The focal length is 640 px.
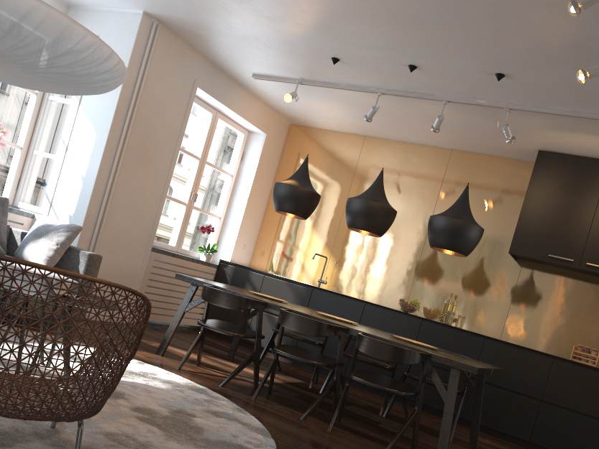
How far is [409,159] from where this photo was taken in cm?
745

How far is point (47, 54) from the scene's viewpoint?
2724 millimetres

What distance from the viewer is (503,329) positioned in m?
6.58

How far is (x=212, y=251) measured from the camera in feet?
24.3

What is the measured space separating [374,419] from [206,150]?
3.73m

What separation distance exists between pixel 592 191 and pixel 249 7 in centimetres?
355

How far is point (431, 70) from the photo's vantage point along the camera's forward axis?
205 inches

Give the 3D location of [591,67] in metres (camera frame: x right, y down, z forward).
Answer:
(1.74, -0.93, 3.93)

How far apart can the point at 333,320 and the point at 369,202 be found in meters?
0.96

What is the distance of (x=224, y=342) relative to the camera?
7.05m

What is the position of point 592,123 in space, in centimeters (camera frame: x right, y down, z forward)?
(238, -82, 531)

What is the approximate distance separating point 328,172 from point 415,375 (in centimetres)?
330

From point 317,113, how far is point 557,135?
2.69 m

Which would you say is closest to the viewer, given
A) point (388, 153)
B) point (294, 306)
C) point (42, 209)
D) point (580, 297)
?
point (294, 306)

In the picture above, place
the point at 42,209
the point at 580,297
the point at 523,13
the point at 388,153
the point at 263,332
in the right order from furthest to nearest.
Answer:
the point at 388,153 → the point at 263,332 → the point at 580,297 → the point at 42,209 → the point at 523,13

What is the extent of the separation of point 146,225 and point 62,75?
3475mm

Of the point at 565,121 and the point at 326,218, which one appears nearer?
the point at 565,121

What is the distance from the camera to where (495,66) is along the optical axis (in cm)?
478

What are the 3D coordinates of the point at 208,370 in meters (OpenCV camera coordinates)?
(-0.73, 1.17, 5.00)

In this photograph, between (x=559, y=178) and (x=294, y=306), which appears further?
(x=559, y=178)

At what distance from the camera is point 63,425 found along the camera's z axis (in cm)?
264

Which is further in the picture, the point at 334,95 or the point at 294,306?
the point at 334,95

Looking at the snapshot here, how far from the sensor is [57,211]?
5782mm
